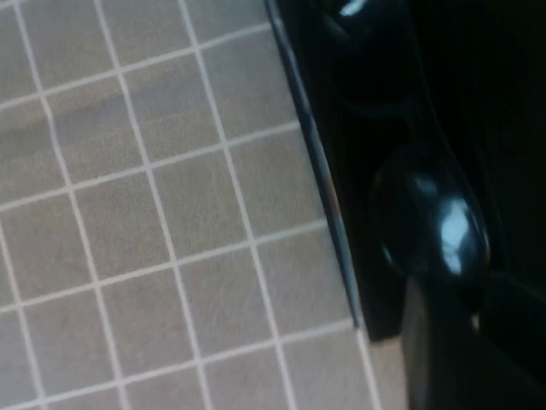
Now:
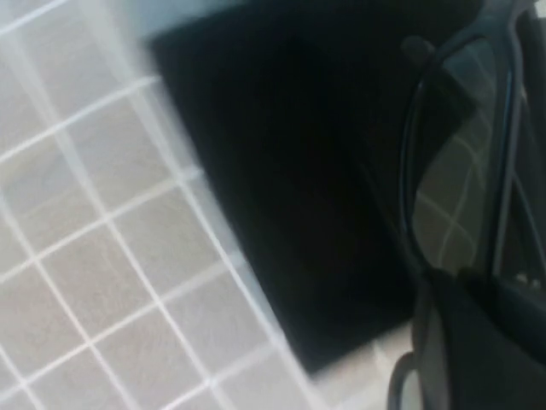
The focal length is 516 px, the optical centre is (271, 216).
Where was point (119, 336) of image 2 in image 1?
[204, 266]
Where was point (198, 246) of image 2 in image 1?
[305, 197]
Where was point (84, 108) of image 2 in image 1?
[233, 35]
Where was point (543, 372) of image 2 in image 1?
on the gripper
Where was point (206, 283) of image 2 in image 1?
[303, 236]
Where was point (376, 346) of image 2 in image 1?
hidden
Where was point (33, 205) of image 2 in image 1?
[160, 115]
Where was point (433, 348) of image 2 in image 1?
on the gripper
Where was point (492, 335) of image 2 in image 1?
on the gripper
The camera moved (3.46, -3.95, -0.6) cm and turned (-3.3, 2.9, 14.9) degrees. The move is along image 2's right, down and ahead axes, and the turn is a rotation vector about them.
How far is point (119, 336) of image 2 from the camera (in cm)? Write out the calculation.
Match in image 1: (204, 266)
Lens distortion: small
Corrected for the turn = (204, 266) rotated by (3.3, -2.9, -14.9) degrees = (189, 256)
Shift in y = 256 - 336 = -80 px
Pixels from centre = 256 - 216 = 40 px
Depth = (focal length · move down - pixels from centre · move ahead) / shift = (516 · (-3.95) - 40 · (-0.6)) / (-80) = (-2038.2 - (-24)) / (-80) = -2014.2 / (-80) = 25.2 cm
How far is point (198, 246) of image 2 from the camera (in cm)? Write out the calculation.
Match in image 1: (305, 197)
Lens distortion: small
Corrected for the turn = (305, 197) rotated by (3.3, -2.9, -14.9) degrees = (269, 163)
Shift in y = 163 - 246 = -83 px
Pixels from centre = 163 - 216 = -53 px
Depth = (focal length · move down - pixels from centre · move ahead) / shift = (516 · (-3.95) - (-53) · (-0.6)) / (-83) = (-2038.2 - 31.8) / (-83) = -2070 / (-83) = 24.9 cm
